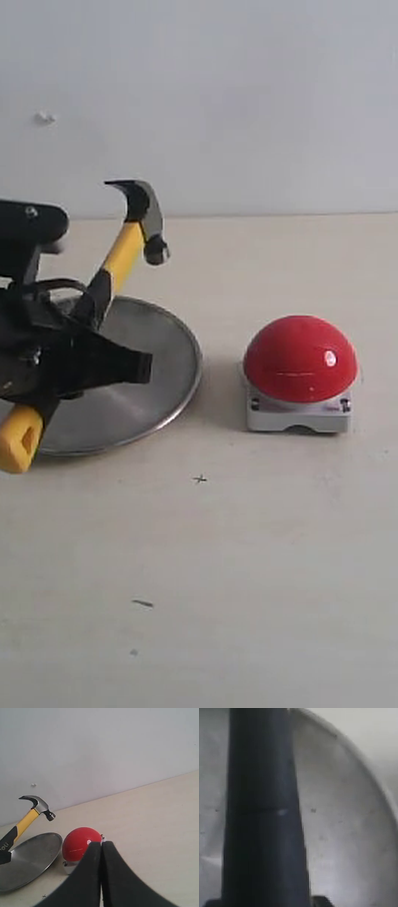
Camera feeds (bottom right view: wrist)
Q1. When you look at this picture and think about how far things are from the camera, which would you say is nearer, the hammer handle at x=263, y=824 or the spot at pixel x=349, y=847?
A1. the hammer handle at x=263, y=824

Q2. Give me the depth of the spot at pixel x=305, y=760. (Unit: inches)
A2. about 9.1 in

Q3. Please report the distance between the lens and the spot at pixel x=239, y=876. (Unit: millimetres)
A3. about 94 mm

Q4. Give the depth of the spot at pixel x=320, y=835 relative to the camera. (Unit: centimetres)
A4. about 21.7 cm

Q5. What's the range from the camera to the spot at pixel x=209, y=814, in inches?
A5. about 8.4 in

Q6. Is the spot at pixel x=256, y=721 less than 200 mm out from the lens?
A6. yes

